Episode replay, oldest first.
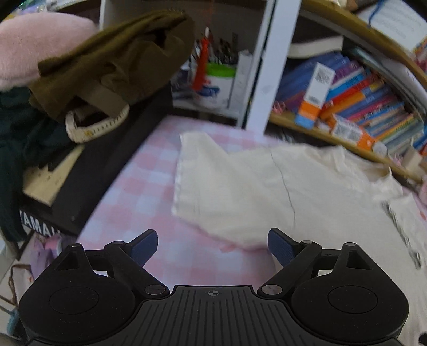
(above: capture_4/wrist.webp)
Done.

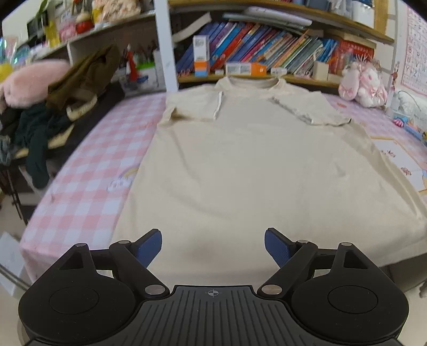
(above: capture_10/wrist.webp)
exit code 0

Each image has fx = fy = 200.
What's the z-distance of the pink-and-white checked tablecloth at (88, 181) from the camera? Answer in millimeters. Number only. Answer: 298
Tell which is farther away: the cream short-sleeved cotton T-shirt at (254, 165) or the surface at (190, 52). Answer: surface at (190, 52)
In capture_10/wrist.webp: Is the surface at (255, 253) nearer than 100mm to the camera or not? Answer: no
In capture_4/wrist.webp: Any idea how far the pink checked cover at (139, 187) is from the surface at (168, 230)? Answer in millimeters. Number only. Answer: 76
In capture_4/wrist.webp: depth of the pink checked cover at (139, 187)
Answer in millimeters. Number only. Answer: 246
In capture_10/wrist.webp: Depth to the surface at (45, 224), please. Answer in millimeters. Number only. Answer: 229
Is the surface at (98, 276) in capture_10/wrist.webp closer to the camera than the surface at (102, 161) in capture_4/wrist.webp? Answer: yes
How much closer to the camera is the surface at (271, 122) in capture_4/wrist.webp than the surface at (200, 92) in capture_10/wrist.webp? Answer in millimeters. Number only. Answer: 125
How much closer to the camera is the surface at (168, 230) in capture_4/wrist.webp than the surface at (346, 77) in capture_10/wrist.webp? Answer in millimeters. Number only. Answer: 325
